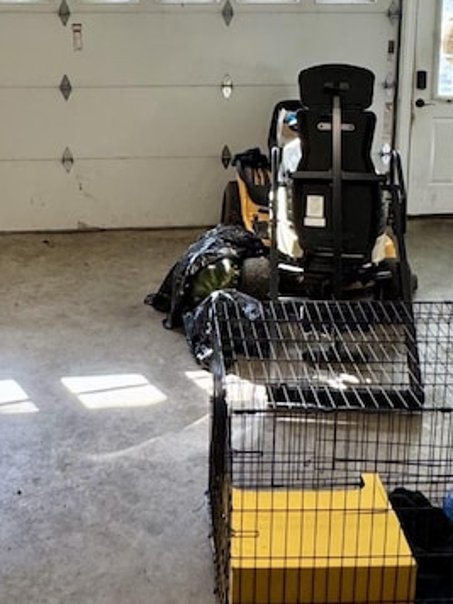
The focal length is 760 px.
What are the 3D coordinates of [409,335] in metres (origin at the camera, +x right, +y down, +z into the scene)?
(0.74, 0.11, 3.23)

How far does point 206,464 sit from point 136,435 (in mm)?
327

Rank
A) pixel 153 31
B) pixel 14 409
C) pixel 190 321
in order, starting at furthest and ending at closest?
pixel 153 31
pixel 190 321
pixel 14 409

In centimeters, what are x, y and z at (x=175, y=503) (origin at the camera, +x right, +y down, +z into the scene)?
(-18, 66, 281)

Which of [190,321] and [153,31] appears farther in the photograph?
[153,31]

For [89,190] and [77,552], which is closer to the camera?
[77,552]

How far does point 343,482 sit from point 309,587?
672 mm

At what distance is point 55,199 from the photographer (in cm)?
546

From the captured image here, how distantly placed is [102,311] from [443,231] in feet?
8.90

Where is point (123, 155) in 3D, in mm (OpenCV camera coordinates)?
(-752, -1064, 5392)

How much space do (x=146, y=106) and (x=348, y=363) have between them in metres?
2.62

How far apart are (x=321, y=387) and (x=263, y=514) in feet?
2.20

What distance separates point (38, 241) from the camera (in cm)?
533

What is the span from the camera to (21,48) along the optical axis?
198 inches

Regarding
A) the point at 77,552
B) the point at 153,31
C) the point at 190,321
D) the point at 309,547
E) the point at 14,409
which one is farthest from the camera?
the point at 153,31

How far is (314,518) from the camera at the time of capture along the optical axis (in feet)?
7.35

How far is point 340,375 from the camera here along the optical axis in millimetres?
3436

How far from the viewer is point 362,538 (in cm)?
217

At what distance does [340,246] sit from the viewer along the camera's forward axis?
3.47 metres

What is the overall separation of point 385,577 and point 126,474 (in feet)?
3.73

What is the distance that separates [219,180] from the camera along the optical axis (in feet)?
18.2

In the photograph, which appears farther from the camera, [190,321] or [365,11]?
[365,11]

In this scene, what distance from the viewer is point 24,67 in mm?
5079
